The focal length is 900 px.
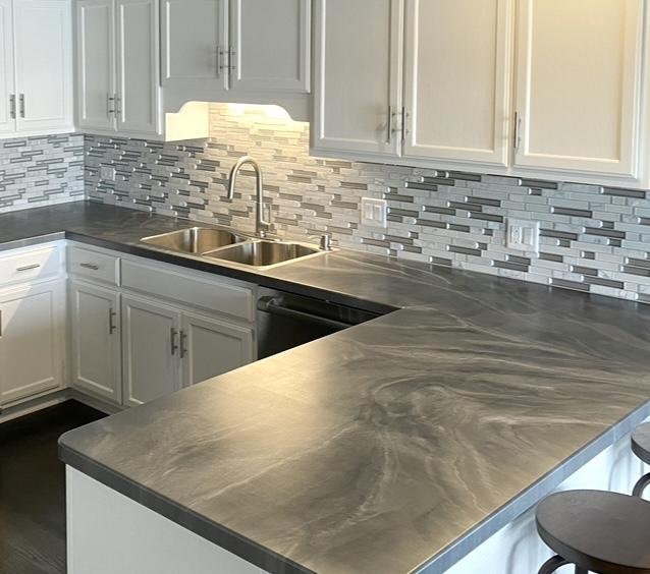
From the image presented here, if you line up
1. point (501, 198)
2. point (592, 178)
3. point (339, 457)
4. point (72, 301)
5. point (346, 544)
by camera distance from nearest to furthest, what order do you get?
point (346, 544), point (339, 457), point (592, 178), point (501, 198), point (72, 301)

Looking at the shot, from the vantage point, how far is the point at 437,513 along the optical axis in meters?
1.64

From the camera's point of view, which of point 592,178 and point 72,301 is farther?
point 72,301

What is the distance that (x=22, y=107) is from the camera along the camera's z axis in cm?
444

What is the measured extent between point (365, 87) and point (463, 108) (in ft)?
1.41

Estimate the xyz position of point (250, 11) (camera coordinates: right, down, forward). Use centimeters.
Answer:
(-30, -111, 364)

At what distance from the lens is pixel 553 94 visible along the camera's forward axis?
9.19 ft

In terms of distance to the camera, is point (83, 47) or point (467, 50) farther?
point (83, 47)

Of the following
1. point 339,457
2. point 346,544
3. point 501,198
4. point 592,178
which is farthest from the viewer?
point 501,198

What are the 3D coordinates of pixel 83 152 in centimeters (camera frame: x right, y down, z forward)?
(-135, -75, 502)

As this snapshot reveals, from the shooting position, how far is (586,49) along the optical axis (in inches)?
106

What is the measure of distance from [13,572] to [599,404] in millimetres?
2098

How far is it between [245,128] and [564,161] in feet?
5.94

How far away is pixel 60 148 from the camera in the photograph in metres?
4.90

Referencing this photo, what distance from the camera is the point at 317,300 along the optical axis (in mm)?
3299

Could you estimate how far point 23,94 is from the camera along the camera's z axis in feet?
14.6

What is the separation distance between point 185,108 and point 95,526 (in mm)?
2562

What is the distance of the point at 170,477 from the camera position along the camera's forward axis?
5.81 feet

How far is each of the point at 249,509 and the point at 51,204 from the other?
365 cm

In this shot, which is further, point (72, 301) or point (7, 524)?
point (72, 301)

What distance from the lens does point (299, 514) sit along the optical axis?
1.62 meters

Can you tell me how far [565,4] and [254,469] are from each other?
68.9 inches

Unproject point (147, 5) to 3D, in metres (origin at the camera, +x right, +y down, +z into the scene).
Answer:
(-0.81, -1.28, 4.09)
